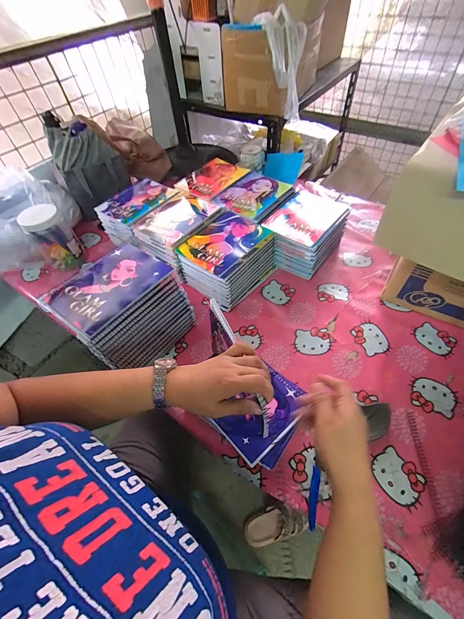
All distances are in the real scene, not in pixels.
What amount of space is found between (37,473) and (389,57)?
195.8 cm

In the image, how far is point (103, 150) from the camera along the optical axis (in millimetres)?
890

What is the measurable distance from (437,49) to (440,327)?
1.407 meters

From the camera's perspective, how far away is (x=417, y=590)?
34.4cm

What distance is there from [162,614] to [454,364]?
2.090 feet

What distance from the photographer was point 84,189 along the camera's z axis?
3.000 ft

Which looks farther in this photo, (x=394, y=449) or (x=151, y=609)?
(x=394, y=449)

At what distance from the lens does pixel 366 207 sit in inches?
35.46

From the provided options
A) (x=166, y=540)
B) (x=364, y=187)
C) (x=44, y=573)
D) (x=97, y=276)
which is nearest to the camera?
(x=44, y=573)

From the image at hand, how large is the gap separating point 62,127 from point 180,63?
54.6cm

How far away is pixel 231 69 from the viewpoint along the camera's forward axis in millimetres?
983

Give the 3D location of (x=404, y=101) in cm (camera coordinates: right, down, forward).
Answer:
(87.8, -104.4, 142.2)

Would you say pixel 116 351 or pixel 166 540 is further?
pixel 116 351

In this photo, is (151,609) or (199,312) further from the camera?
(199,312)

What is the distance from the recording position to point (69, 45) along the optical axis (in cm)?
89.3

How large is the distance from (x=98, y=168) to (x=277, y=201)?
1.859 ft

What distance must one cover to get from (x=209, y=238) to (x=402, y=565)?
27.63 inches

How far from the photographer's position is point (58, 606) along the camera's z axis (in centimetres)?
16.0

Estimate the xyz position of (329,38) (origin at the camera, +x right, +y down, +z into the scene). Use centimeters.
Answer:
(43.8, -119.2, 128.4)

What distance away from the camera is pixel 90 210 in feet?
3.080

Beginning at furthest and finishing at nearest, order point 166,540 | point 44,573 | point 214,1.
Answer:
point 214,1, point 166,540, point 44,573

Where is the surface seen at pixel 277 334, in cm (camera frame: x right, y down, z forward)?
(11.1, 6.3, 63.8)

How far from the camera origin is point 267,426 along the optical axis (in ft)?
1.480
